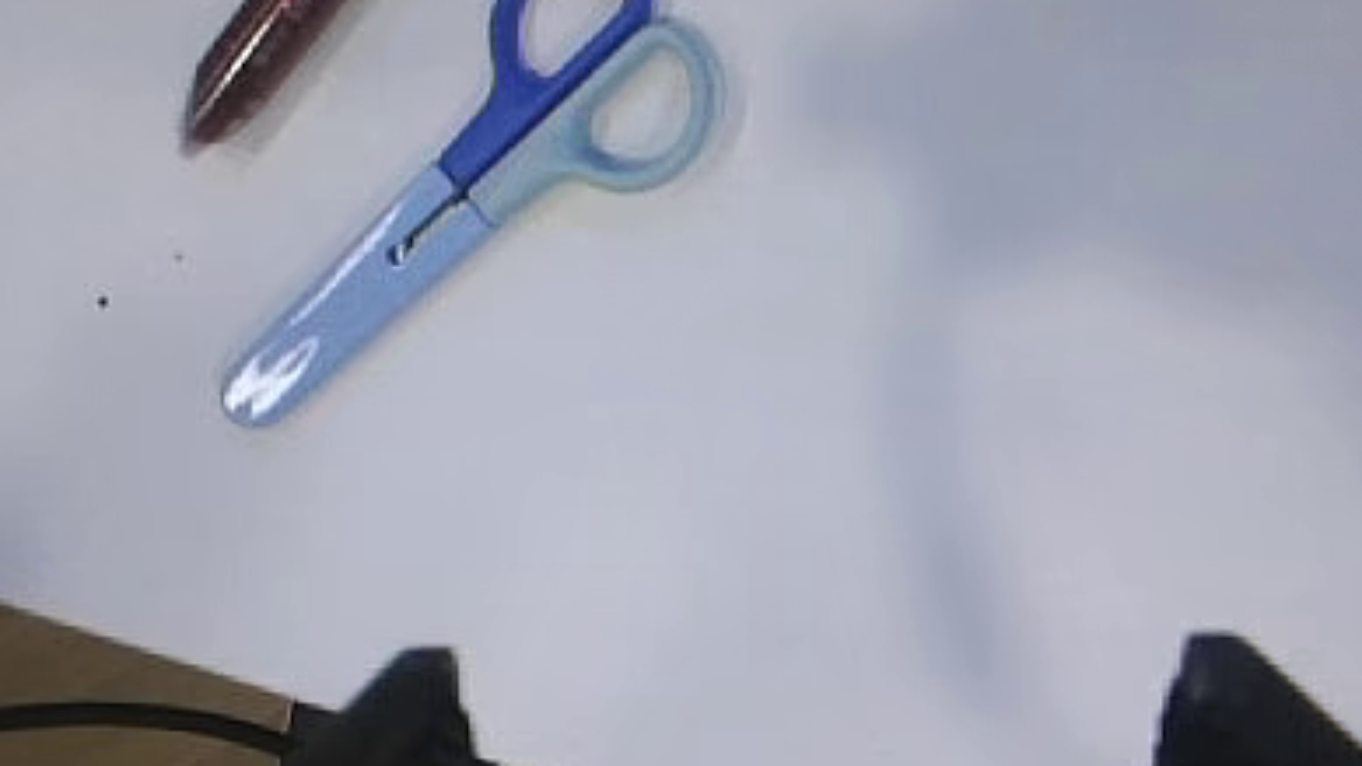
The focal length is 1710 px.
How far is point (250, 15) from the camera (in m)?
0.344
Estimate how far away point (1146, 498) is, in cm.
31.5
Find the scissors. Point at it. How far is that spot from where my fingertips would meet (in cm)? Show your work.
Where the fingertips would meet: at (800, 688), depth ~ 12.1 cm
Scissors: at (526, 141), depth ~ 33.4 cm
Ahead = object depth - fingertip depth = 33.4 - 12.1 = 21.3 cm
Right of the fingertips ~ -5.5 cm
Down from the fingertips ~ -6.2 cm
Distance = sqrt(ahead**2 + right**2 + down**2) = sqrt(21.3**2 + (-5.5)**2 + (-6.2)**2) = 22.9 cm
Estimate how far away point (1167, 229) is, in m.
0.314
